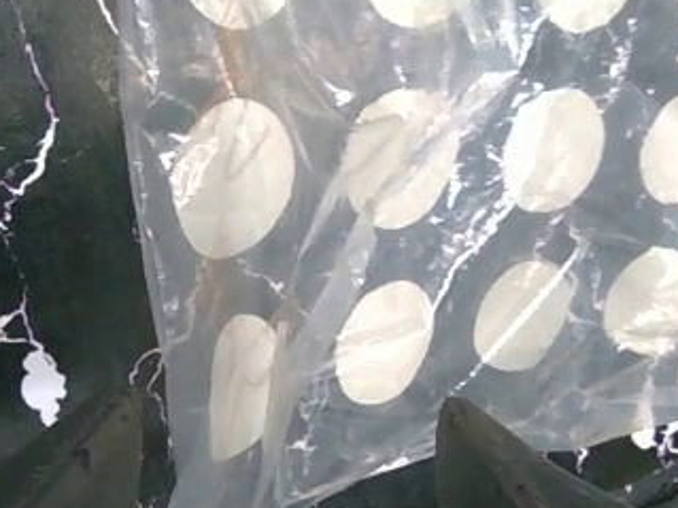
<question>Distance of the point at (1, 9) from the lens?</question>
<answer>about 15 cm</answer>
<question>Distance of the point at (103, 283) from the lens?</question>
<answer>about 17 cm</answer>
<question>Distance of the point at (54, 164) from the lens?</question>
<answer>about 16 cm</answer>
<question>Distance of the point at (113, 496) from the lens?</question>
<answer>about 13 cm</answer>
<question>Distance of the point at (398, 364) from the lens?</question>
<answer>about 22 cm</answer>
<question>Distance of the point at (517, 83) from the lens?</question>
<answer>about 20 cm</answer>
